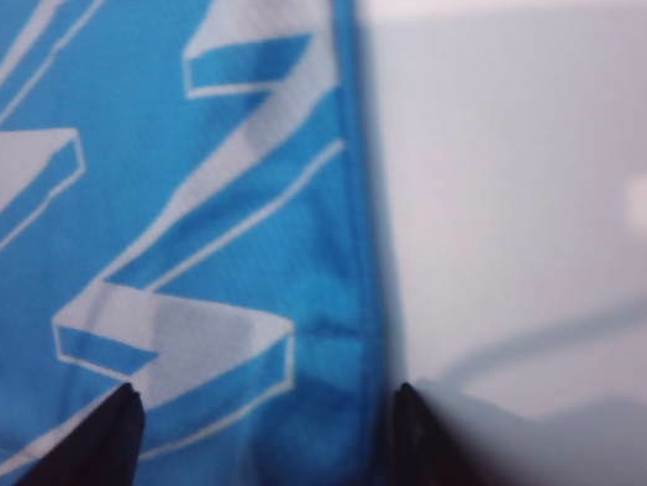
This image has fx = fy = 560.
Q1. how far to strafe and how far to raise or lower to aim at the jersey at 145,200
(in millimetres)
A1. 39 mm to the left / 2 mm up

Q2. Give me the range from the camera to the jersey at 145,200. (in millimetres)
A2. 148 mm

